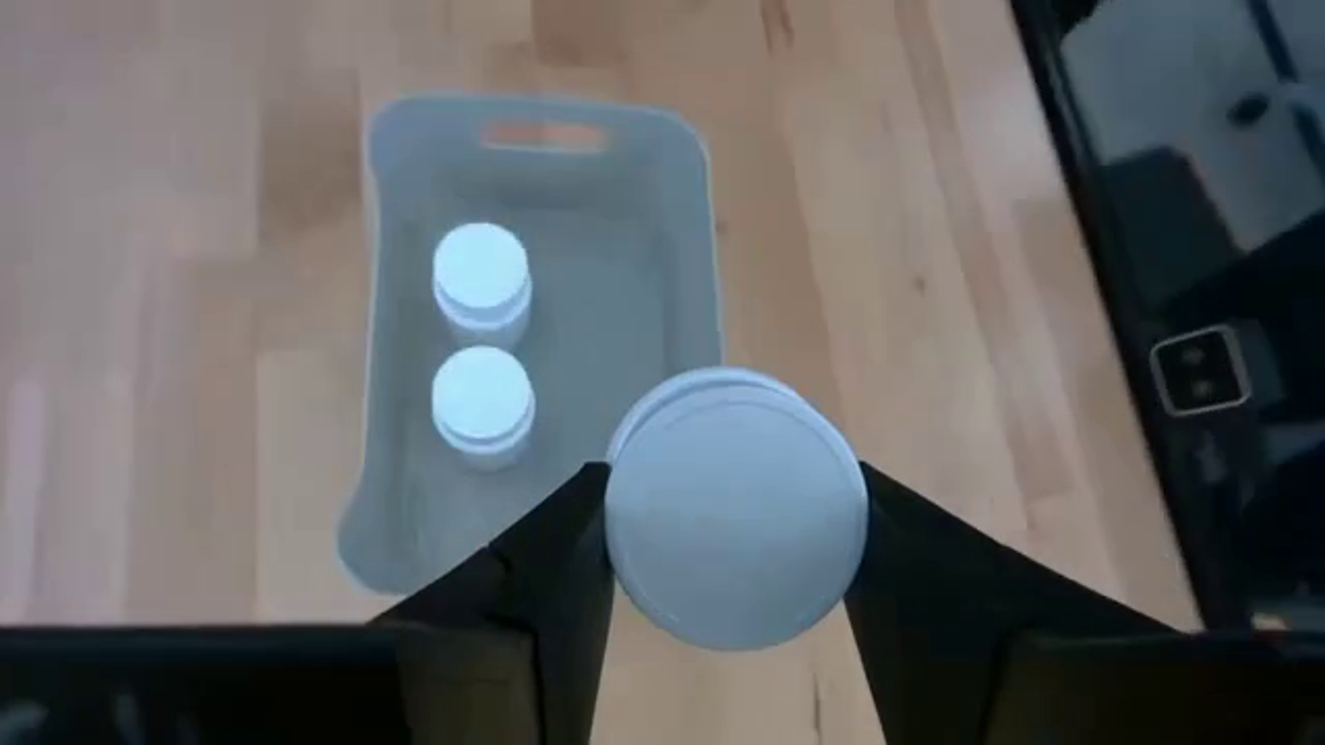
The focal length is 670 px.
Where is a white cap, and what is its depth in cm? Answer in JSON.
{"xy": [738, 505], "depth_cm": 8.8}
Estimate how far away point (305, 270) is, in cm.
32.6
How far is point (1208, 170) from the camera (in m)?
0.437
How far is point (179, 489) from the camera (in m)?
0.291
